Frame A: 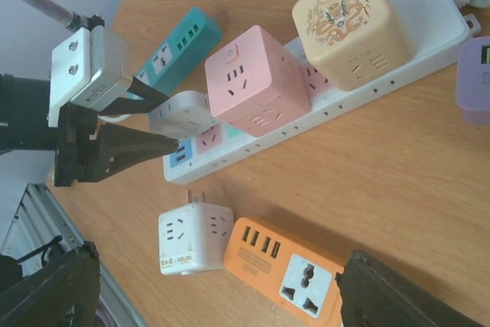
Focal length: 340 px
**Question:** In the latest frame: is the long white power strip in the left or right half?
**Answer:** right

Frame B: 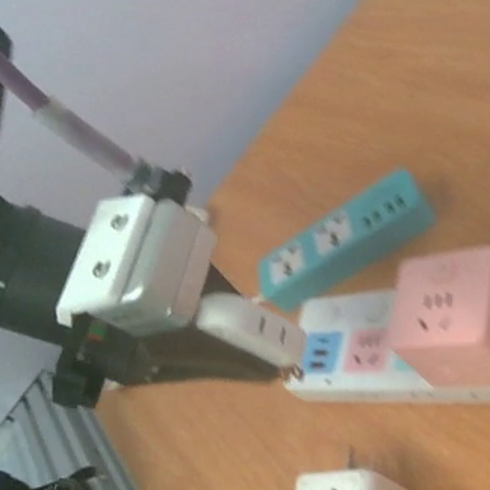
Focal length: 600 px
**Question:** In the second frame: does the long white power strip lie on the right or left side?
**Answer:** right

